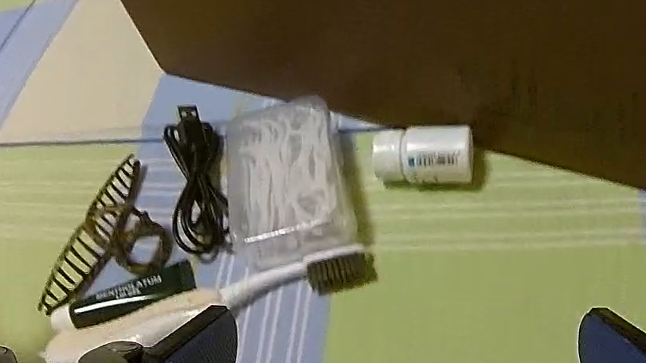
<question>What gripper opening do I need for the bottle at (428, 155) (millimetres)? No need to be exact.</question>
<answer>Approximately 27 mm.</answer>
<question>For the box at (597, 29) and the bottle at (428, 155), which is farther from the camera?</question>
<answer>My answer is the bottle.</answer>
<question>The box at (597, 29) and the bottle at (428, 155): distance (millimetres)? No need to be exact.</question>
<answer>Roughly 104 mm.</answer>
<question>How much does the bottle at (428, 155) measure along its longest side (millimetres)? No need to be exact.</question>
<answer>That's around 49 mm.</answer>
